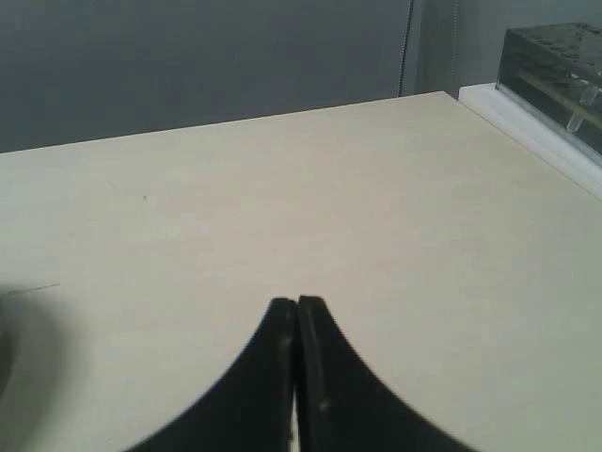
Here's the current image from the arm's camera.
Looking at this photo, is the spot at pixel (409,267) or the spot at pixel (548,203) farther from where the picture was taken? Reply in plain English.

Between the spot at pixel (548,203) and the spot at pixel (409,267), the one that lies farther from the camera is the spot at pixel (548,203).

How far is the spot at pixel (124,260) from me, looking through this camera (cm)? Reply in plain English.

From the viewpoint of this photo, the spot at pixel (124,260) is 42.5 cm away.

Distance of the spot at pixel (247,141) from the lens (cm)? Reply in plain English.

The distance between the camera and the spot at pixel (247,141) comes out to 61.2 cm.

